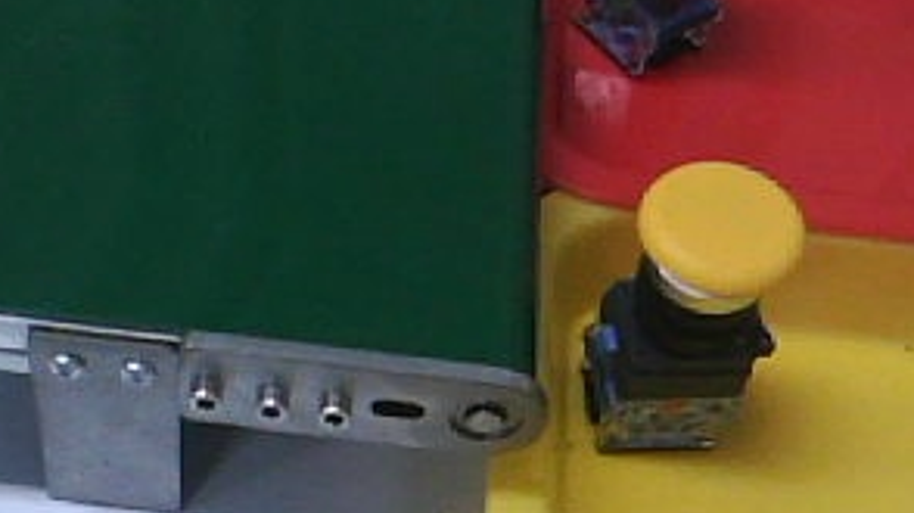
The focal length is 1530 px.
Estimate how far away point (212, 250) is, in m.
0.34
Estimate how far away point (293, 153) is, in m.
0.36
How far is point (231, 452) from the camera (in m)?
0.40
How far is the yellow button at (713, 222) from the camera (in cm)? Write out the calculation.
Real span ≈ 3.6 cm
Edge pixels: (665, 174), (773, 282)
Apparent span = √((773 - 665)² + (282 - 174)²) = 153 px
Depth = focal length × real span / apparent span = 1530 × 3.6 / 153 = 36.0 cm
